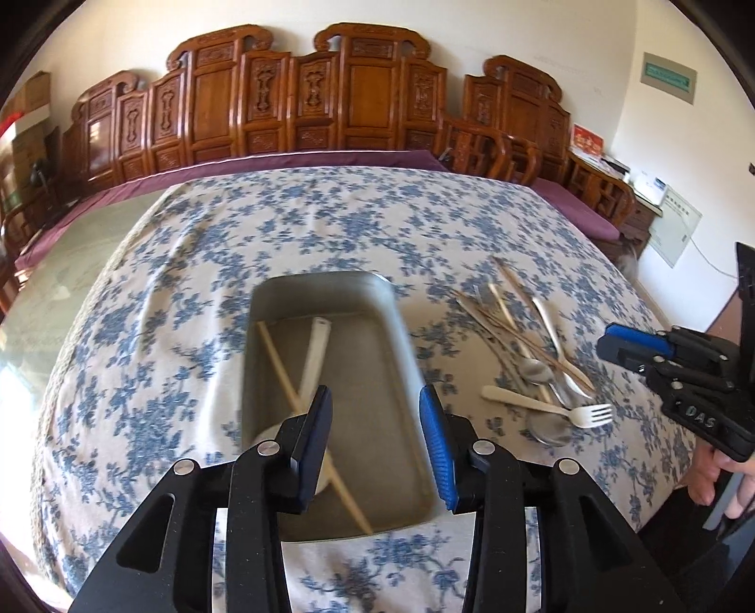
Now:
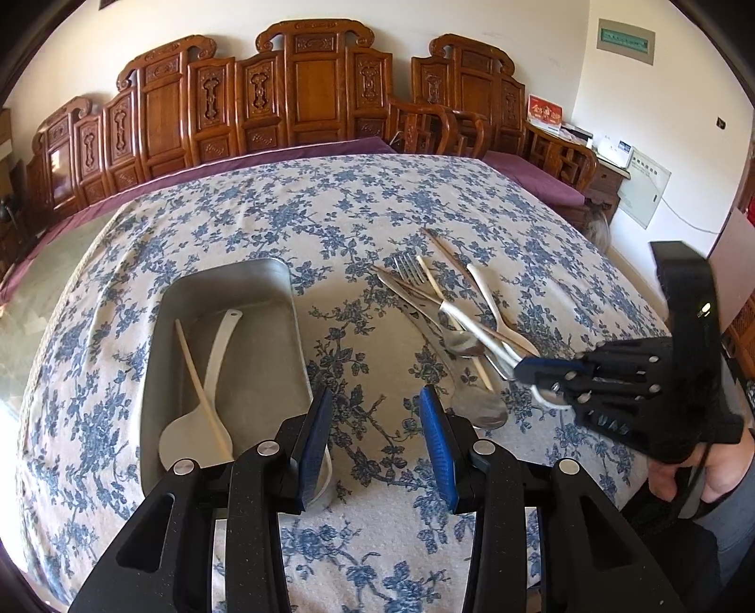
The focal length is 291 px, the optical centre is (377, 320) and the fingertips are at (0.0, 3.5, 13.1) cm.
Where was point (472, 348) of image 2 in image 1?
[547, 377]
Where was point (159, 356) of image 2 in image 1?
[250, 361]
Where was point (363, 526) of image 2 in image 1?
[451, 533]
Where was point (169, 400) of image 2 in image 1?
[255, 406]
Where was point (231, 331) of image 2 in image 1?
[325, 342]
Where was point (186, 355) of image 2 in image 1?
[275, 361]
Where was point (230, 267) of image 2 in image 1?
[324, 275]
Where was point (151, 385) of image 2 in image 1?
[248, 392]
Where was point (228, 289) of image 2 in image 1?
[316, 296]
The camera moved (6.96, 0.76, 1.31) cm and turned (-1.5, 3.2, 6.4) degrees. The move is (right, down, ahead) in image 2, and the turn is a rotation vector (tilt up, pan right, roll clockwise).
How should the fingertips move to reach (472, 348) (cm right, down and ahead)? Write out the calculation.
Match in image 1: (547, 377)
Lens distortion: too large to triangulate
Depth ~ 25.6 cm
Right of the camera ~ 8.7 cm
Down from the camera ~ 2.5 cm
From the fingertips = (right, down, depth) - fingertips = (8.7, 2.5, 25.6) - (0.0, 3.5, 13.1) = (8.7, -1.0, 12.5) cm
Between the fingers? no
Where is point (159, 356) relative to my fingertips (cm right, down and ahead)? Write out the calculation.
Match in image 1: (250, 361)
Lens distortion: too large to triangulate
Depth ~ 17.9 cm
Right of the camera ~ -17.0 cm
Down from the camera ~ 2.8 cm
From the fingertips = (right, down, depth) - fingertips = (-17.0, 2.8, 17.9) - (0.0, 3.5, 13.1) = (-17.0, -0.7, 4.8) cm
Between the fingers? no
